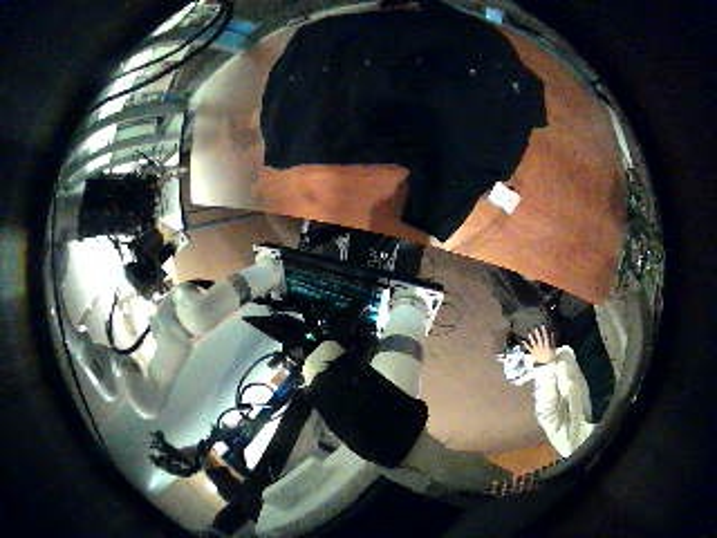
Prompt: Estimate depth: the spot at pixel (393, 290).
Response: Approximately 39.9 centimeters

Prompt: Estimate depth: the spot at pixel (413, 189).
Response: Approximately 25.7 centimeters

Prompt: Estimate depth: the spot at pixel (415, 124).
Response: Approximately 21.1 centimeters

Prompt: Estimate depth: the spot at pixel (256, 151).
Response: Approximately 34.9 centimeters

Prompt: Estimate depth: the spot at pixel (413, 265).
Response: Approximately 73.7 centimeters

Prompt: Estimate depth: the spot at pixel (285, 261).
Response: Approximately 50.8 centimeters

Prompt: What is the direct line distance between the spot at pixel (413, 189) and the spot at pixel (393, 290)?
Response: Approximately 23.4 centimeters

